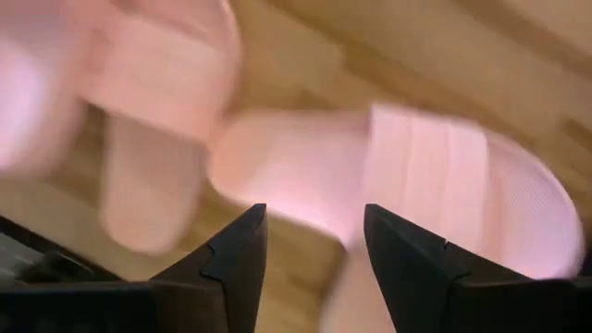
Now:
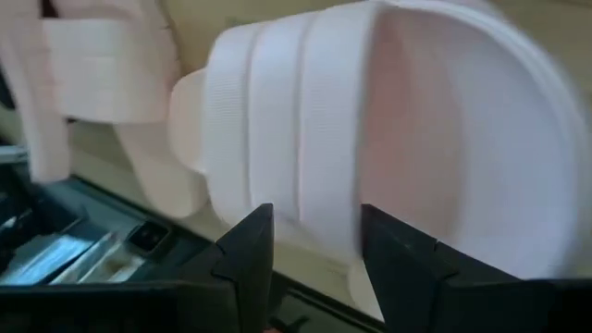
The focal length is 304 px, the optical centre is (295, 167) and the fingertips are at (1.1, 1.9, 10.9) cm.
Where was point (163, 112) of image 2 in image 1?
[208, 131]
